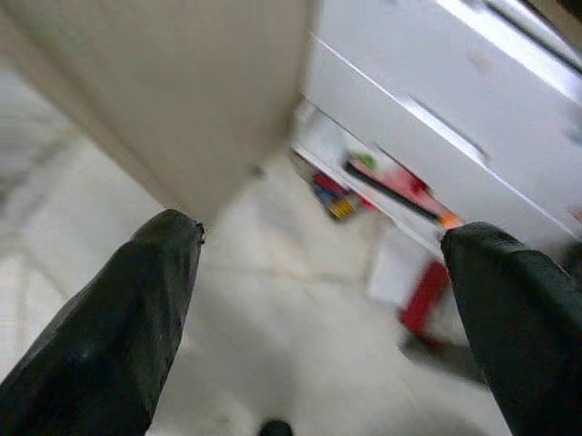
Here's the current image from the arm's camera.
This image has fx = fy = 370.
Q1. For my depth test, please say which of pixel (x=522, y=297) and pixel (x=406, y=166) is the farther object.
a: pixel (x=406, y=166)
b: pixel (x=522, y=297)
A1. a

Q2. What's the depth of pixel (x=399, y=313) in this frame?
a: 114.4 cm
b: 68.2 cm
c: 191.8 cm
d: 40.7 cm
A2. b

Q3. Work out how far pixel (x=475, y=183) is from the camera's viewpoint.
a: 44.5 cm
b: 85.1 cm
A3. a

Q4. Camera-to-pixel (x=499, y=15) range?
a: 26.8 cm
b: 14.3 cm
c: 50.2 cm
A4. a

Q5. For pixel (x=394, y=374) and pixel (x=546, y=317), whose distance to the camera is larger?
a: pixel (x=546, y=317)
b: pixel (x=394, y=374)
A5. b

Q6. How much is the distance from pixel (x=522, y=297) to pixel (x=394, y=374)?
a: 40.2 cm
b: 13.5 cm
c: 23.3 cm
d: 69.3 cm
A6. d

